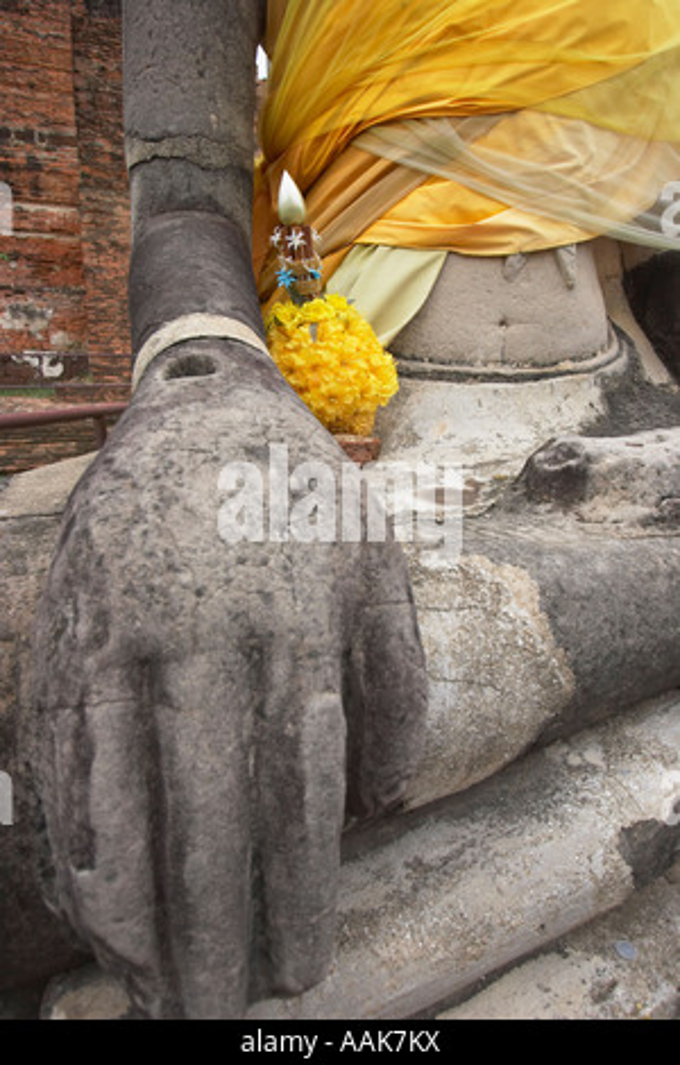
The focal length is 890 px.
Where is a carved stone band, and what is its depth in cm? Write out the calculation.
Position in the image: (193, 334)
Opposite edges: (139, 352), (252, 329)
Apparent size = √((252 − 139)² + (352 − 329)²) = 115 px
Physical size ≈ 16.0 cm
Depth = focal length × physical size ÷ apparent size = 890 × 16.0 ÷ 115 = 123.8 cm
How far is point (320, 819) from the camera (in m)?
0.861
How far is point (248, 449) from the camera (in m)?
0.951
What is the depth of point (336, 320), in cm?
171.8
